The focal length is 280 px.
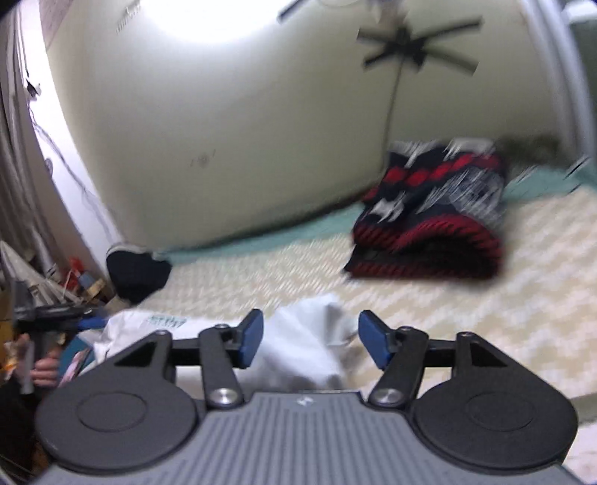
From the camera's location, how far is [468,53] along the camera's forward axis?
311 mm

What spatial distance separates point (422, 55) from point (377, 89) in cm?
10.2

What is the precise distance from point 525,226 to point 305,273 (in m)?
0.264

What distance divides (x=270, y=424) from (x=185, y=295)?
0.461 m

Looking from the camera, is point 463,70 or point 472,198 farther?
point 463,70

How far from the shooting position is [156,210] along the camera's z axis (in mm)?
700

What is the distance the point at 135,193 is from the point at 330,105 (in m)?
0.614

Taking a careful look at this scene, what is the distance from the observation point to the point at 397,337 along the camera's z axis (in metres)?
0.092

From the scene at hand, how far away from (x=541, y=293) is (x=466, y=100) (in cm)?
36.2

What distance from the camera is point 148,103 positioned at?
0.521 metres

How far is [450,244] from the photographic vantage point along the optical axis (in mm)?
234

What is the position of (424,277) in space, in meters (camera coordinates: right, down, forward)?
(0.110, 0.026, 0.243)

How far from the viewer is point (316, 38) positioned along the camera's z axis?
14.28 inches

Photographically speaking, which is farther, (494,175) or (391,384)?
(494,175)

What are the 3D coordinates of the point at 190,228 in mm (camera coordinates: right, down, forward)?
(-315, -57, 694)

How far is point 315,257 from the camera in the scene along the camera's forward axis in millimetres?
360

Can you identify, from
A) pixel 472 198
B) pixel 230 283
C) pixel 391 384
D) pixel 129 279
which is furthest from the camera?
pixel 129 279

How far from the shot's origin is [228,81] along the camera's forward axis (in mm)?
439

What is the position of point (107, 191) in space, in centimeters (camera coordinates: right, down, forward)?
(-67.0, -19.5, 73.6)

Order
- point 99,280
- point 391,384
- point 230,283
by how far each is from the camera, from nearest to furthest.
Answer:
point 391,384 → point 230,283 → point 99,280

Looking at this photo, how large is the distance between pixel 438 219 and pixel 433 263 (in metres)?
0.041

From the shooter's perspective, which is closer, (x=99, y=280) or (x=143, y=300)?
(x=143, y=300)

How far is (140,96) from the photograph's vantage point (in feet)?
1.699
